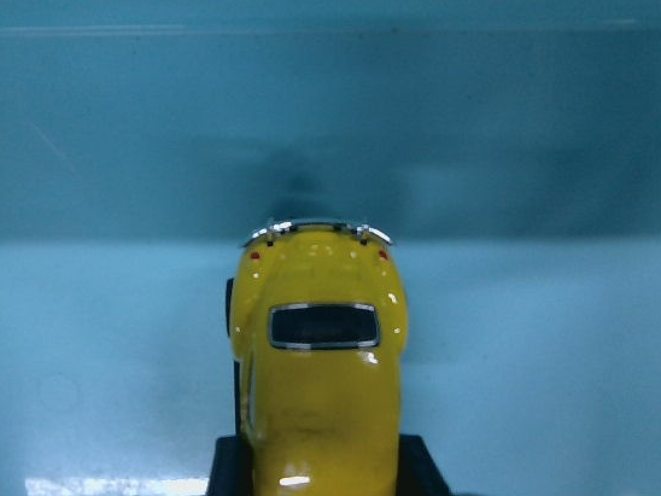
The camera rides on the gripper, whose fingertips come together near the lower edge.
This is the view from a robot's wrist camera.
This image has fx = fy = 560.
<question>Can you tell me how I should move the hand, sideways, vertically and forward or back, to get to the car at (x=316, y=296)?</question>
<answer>left by 0.003 m, up by 0.054 m, back by 0.019 m</answer>
